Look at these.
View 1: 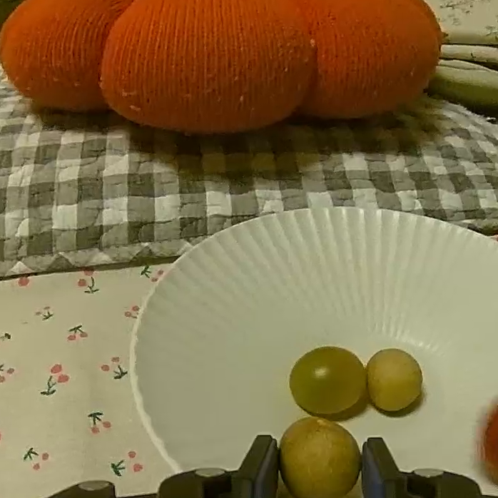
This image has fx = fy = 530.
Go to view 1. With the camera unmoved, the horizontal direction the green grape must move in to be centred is left.
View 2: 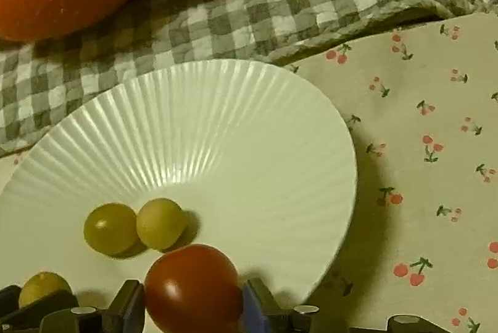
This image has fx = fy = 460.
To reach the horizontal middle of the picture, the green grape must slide right.
